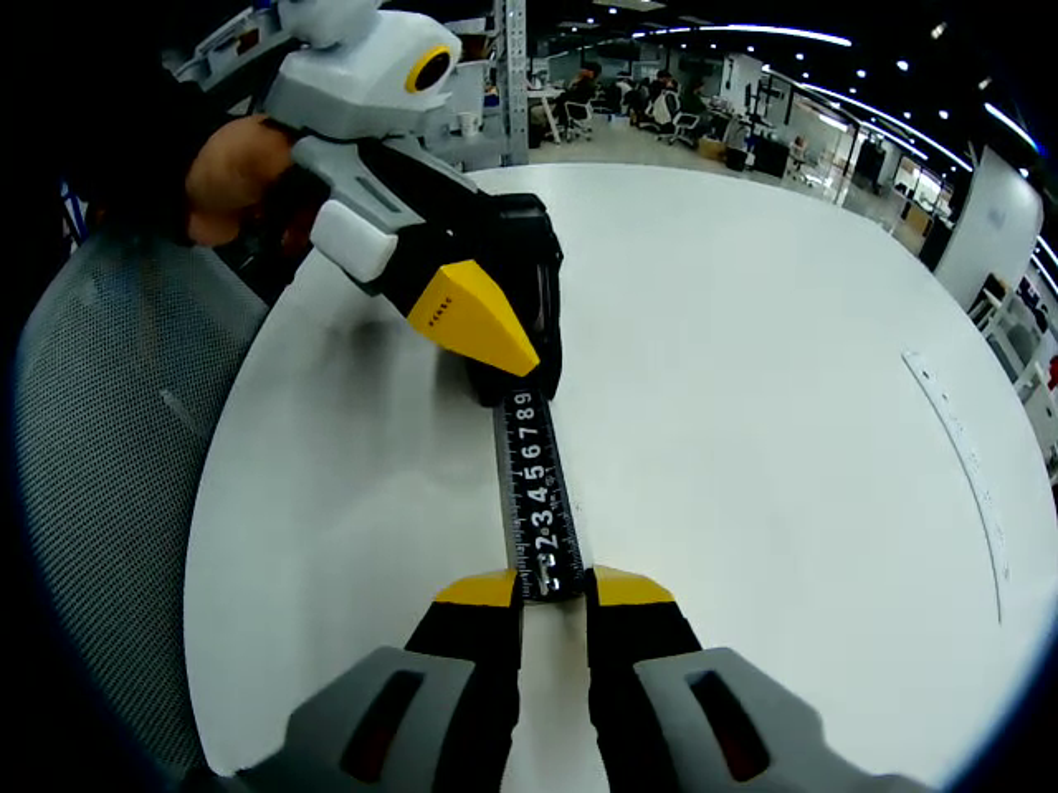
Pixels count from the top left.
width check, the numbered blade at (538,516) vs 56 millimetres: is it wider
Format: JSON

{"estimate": false}

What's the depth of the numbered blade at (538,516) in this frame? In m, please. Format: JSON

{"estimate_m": 0.126}

